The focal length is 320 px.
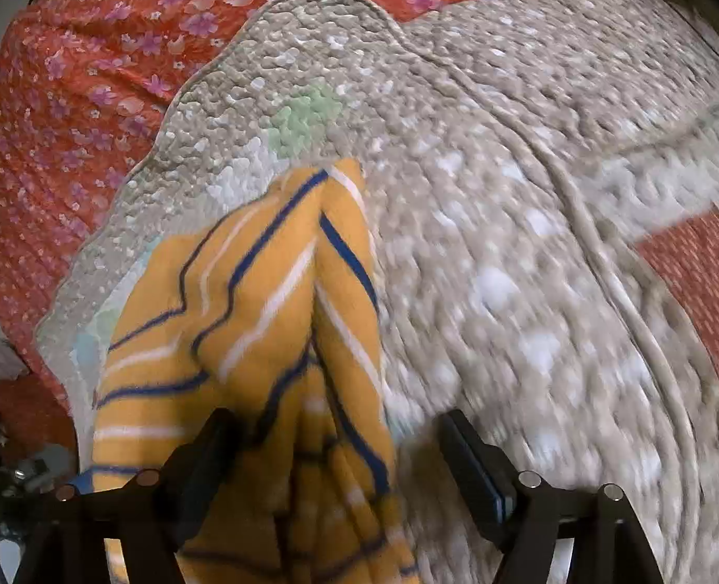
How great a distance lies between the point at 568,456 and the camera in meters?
0.07

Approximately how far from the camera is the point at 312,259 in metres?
0.13

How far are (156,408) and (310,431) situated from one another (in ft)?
0.25

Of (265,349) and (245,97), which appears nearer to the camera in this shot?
(265,349)

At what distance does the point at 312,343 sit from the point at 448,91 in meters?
0.17

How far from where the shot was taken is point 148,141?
0.908ft

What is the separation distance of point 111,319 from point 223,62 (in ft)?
1.29

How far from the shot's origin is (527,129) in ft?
0.42

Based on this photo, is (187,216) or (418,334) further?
(187,216)

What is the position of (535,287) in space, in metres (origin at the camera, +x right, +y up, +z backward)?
(0.061, 0.003, -0.100)

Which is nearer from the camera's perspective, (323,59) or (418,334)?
(418,334)

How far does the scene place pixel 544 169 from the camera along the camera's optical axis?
0.12 m

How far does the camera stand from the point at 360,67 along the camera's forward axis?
227 millimetres

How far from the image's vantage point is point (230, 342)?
107 mm

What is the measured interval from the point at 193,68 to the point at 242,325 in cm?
30.2

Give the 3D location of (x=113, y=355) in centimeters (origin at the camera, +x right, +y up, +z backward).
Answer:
(-15.8, -3.7, -15.9)

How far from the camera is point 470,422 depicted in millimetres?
101

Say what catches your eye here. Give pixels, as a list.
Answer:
- orange floral bedsheet (57, 98)
